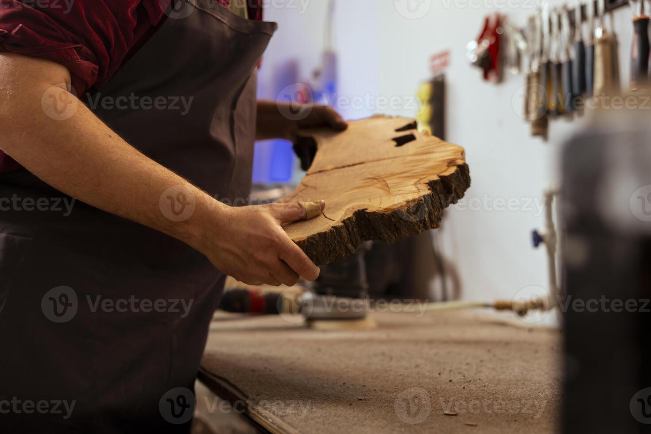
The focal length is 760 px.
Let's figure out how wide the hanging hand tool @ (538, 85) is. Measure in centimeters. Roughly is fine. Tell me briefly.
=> Measured across, the hanging hand tool @ (538, 85) comes to 3 centimeters.
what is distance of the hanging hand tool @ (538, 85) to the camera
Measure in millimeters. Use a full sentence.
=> From where the picture was taken, the hanging hand tool @ (538, 85) is about 1637 millimeters away.
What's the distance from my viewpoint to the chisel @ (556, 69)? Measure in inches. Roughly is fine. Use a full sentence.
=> Seen from the camera, the chisel @ (556, 69) lies at a depth of 62 inches.
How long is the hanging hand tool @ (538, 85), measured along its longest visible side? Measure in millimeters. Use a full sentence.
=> From one end to the other, the hanging hand tool @ (538, 85) is roughly 263 millimeters.
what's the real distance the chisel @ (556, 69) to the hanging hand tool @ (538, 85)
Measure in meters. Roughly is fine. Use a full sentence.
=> The segment joining the chisel @ (556, 69) and the hanging hand tool @ (538, 85) has a length of 0.07 meters.
